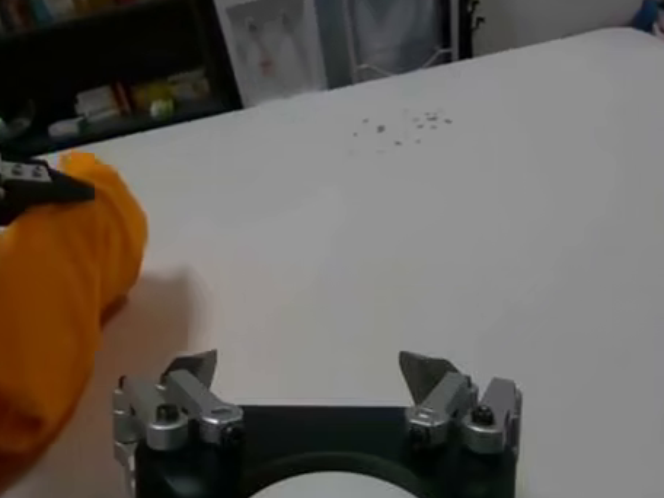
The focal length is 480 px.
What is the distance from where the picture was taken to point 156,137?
2.058 feet

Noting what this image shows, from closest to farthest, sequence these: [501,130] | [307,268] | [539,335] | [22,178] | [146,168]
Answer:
1. [22,178]
2. [539,335]
3. [307,268]
4. [501,130]
5. [146,168]

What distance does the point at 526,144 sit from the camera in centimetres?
45.0

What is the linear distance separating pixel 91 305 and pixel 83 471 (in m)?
0.094

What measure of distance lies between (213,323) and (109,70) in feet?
6.077

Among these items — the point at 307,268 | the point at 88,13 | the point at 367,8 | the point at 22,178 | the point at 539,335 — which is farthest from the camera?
the point at 367,8

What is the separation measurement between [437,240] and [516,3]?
184.8 centimetres

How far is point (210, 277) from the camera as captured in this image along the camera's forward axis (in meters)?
0.370

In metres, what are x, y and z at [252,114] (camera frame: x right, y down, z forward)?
(-0.107, -0.180, 0.631)

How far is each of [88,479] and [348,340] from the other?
0.167m

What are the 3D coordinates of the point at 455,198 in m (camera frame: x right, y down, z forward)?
(0.100, -0.041, 0.402)

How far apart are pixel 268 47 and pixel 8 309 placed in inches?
57.31

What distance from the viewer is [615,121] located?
0.455 metres

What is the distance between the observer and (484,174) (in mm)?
422

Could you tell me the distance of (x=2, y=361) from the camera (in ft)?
0.760

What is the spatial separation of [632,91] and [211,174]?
43.2 centimetres

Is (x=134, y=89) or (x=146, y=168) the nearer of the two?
(x=146, y=168)

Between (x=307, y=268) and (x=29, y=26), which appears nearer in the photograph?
(x=307, y=268)

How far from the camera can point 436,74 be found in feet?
2.037

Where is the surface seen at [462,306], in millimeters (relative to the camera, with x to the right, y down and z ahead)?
(81, 36, 308)

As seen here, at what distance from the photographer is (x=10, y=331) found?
235mm

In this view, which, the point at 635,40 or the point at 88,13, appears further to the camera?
the point at 88,13

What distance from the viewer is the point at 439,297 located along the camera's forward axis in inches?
12.46
